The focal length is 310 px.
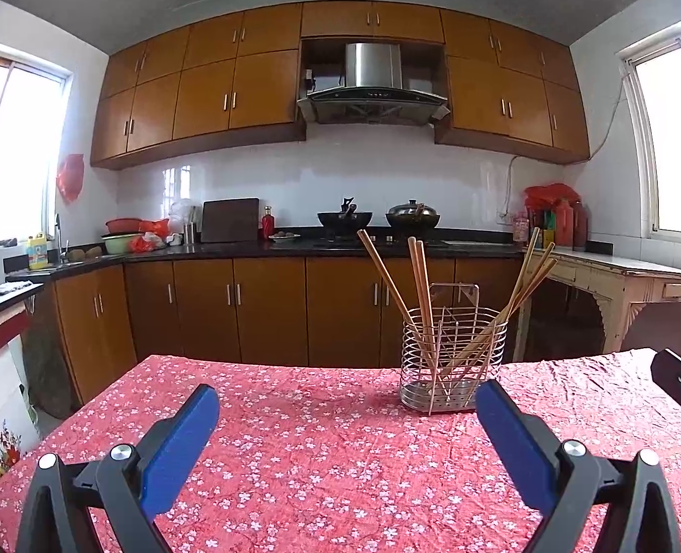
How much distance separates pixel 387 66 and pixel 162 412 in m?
2.001

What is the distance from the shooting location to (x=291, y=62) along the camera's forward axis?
1536 mm

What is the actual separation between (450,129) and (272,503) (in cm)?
192.6

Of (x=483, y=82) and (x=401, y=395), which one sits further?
(x=483, y=82)

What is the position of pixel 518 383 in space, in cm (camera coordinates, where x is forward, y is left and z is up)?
(44.5, -30.3, -17.8)

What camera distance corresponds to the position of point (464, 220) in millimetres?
2021

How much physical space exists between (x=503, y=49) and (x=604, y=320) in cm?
183.4

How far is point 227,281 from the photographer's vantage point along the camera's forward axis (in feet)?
5.063

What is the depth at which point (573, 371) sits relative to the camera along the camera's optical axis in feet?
1.512

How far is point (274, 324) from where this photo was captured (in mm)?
1577

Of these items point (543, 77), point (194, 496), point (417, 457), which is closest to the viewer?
point (194, 496)

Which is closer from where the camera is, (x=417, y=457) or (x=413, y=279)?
(x=417, y=457)

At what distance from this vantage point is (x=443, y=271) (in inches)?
59.65

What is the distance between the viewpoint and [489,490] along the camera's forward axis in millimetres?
230

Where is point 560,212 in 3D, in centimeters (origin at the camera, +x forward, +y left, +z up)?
(163.6, -143.2, 44.8)

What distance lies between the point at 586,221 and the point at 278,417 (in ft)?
7.440

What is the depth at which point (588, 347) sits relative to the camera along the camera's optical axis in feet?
3.591

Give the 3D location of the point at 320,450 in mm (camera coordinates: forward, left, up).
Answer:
(315, 24, -198)

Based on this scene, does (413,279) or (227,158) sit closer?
(413,279)

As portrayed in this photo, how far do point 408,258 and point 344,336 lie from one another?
51.2 centimetres

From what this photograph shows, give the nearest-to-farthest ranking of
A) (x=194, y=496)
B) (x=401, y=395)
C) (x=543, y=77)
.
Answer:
(x=194, y=496) < (x=401, y=395) < (x=543, y=77)

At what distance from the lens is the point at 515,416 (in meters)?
0.079

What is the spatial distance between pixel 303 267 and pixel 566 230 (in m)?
1.668
